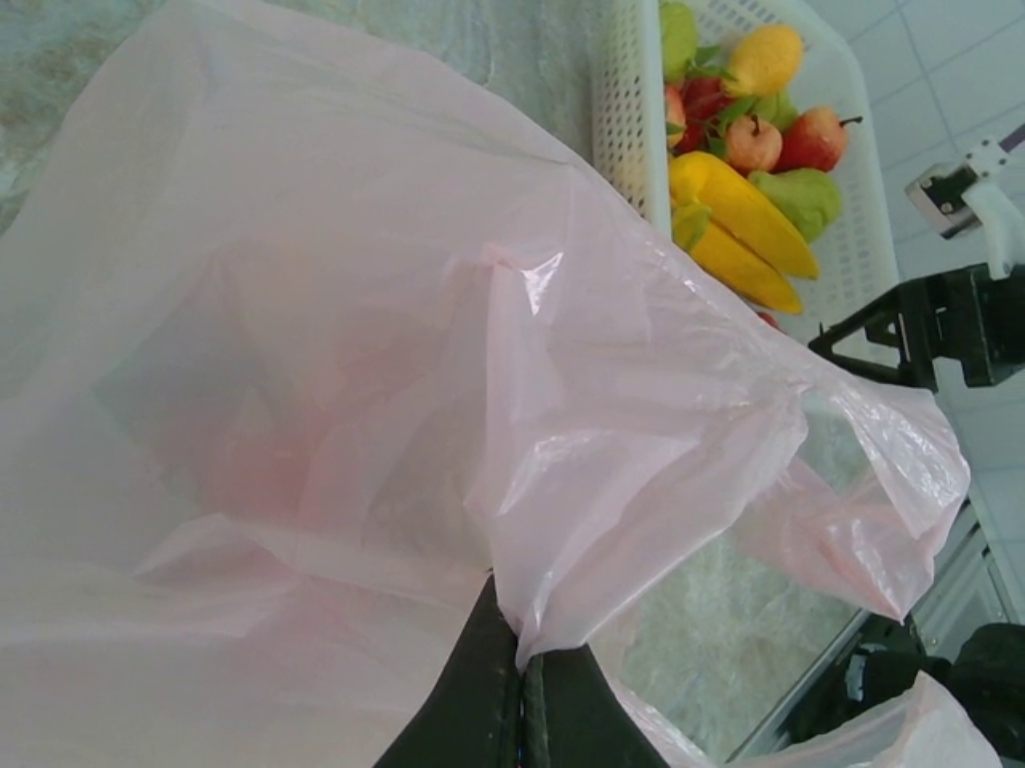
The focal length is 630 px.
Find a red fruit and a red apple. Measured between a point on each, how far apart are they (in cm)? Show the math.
Red fruit: pixel (675, 103), depth ≈ 45.2 cm
Red apple: pixel (817, 136), depth ≈ 50.6 cm
Offset in the image plane ≈ 13.1 cm
Depth offset = 50.6 − 45.2 = 5.4 cm
Total distance = √(offset in the image plane² + depth offset²) = √(13.1² + 5.4²) = 14.2 cm
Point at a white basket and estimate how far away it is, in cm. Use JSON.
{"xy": [856, 247], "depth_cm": 51.6}
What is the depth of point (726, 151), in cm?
50.1
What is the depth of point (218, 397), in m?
0.290
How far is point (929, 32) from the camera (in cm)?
60.7
